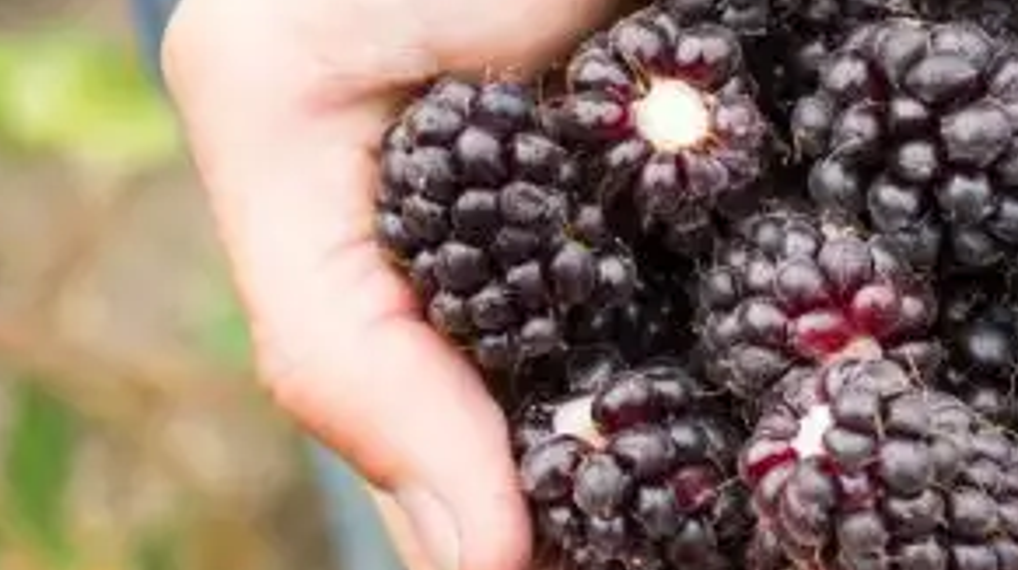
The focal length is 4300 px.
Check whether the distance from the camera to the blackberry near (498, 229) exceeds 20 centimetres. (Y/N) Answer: Y
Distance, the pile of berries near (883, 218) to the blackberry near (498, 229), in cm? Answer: 4.0 centimetres
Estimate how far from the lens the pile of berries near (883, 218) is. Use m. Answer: 0.435 metres
